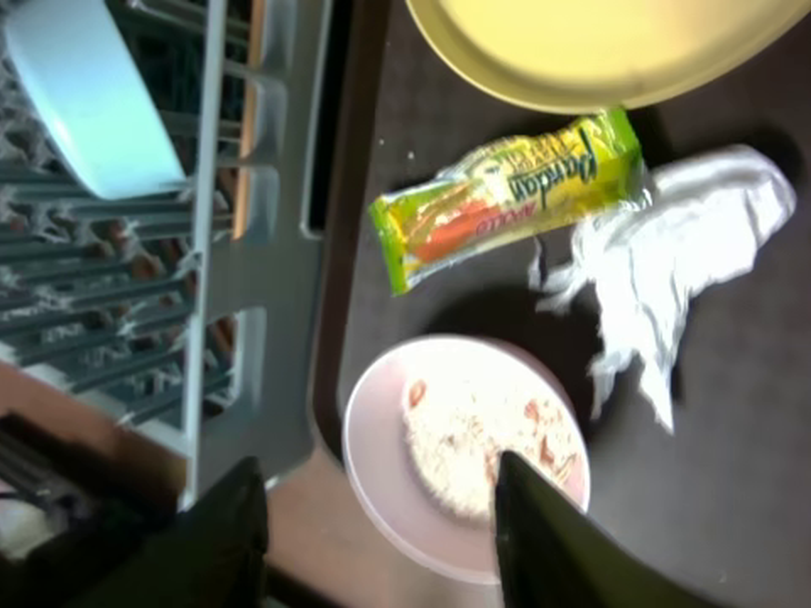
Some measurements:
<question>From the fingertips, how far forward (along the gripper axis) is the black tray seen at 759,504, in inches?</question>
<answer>4.3 in.</answer>
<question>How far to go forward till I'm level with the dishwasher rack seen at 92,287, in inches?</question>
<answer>11.6 in.</answer>
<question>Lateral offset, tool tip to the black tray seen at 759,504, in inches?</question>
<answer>Right 6.7 in.</answer>
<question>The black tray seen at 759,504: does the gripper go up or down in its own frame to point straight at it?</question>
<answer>Down.</answer>
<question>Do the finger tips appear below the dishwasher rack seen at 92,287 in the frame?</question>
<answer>Yes.</answer>
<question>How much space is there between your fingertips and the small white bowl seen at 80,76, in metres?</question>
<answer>0.241 m.</answer>
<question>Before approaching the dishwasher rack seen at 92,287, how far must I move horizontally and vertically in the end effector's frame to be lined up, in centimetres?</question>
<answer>Left 20.6 cm, down 8.6 cm.</answer>
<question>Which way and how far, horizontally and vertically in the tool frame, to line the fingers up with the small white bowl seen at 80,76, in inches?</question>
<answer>Left 5.2 in, up 2.4 in.</answer>
